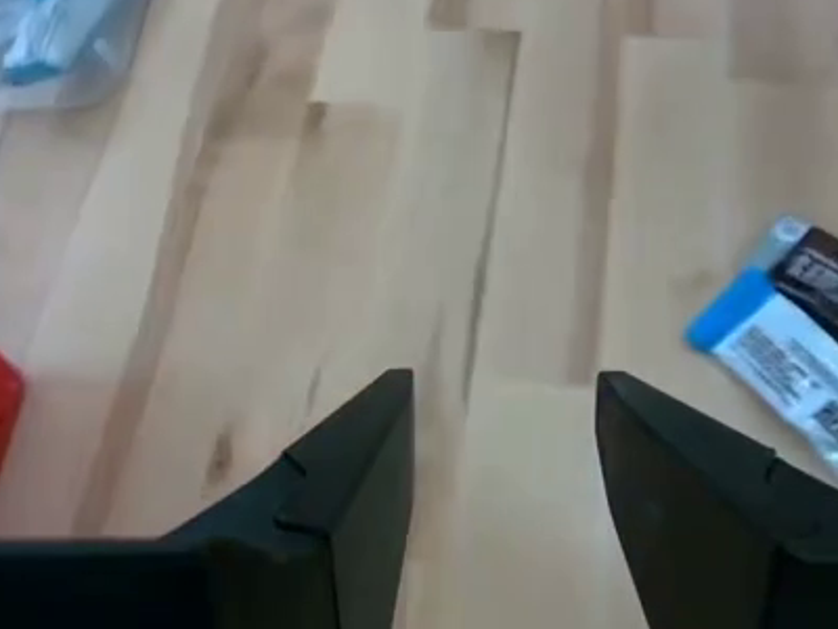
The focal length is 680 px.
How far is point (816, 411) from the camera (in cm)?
21.0
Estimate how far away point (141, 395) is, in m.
0.252
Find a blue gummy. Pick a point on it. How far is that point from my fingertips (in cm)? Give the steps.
Where the fingertips would meet: at (509, 399), depth: about 11.0 cm
Blue gummy: at (748, 292), depth: about 23.0 cm
Forward = object depth - fingertip depth = 23.0 - 11.0 = 12.0 cm
Right of the fingertips: about 9.3 cm
Down from the fingertips: about -1.5 cm
Straight-line distance = sqrt(forward^2 + right^2 + down^2) = sqrt(12.0^2 + 9.3^2 + (-1.5)^2) = 15.3 cm
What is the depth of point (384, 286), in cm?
25.8
